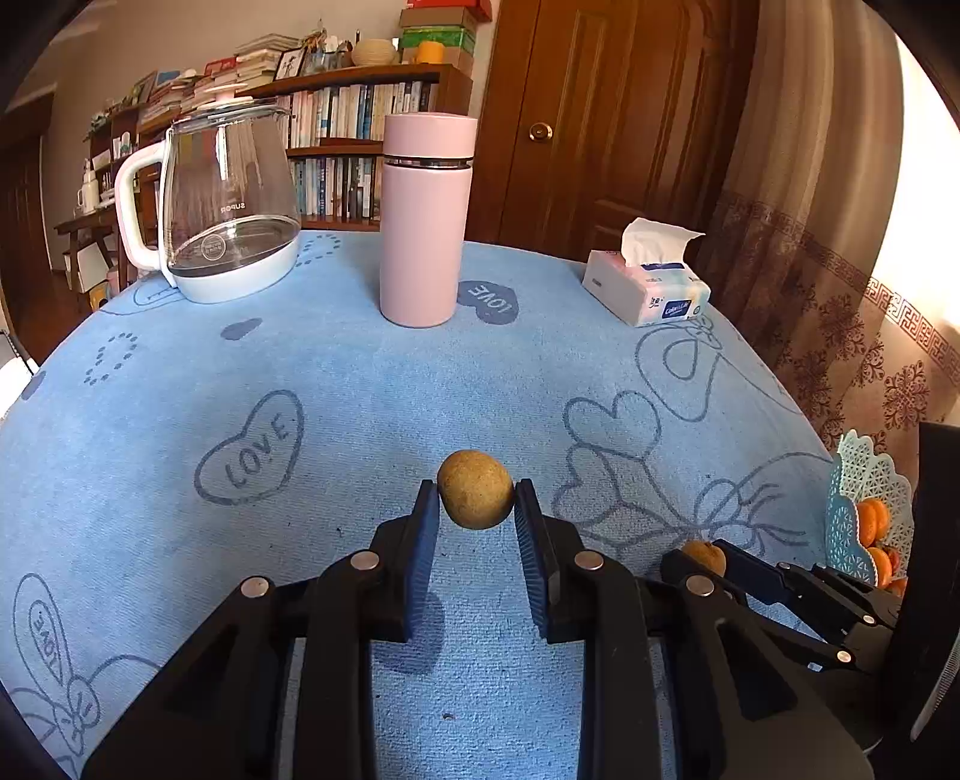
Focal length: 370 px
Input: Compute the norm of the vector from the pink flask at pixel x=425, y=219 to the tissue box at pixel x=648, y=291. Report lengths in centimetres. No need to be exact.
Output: About 22 cm.
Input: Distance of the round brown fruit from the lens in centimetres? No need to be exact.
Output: About 11 cm.
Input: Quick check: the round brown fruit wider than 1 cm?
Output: Yes.
